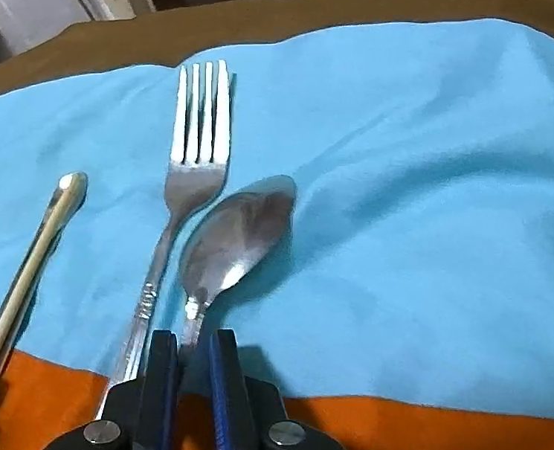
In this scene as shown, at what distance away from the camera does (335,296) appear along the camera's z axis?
13.1cm

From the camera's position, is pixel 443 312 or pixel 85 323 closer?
pixel 443 312

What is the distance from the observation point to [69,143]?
20.7 cm

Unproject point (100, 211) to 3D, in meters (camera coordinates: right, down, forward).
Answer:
(-0.072, -0.006, 0.178)

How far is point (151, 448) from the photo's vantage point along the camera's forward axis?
73 millimetres

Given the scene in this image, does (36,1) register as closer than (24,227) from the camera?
No

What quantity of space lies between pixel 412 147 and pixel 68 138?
16.3 centimetres

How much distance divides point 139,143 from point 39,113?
79 millimetres

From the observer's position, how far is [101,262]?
0.160 m

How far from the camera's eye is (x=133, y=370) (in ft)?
0.428

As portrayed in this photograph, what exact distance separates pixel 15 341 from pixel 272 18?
0.639 feet

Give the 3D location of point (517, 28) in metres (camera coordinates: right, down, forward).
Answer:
(0.097, -0.074, 0.149)

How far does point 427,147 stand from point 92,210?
5.23 inches

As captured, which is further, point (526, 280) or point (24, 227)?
point (24, 227)

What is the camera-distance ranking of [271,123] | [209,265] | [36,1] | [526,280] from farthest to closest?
[36,1] > [271,123] > [209,265] > [526,280]

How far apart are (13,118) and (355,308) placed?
0.217 m

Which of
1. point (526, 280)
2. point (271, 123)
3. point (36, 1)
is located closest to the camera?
point (526, 280)

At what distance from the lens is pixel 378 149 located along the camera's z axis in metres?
0.147

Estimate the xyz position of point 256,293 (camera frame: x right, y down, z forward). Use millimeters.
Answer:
(-6, 21, 140)

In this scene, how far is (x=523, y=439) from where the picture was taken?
0.097 meters

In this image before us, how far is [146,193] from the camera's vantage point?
0.575 ft

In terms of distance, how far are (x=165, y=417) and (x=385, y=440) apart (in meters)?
0.058

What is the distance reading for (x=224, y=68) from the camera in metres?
0.185
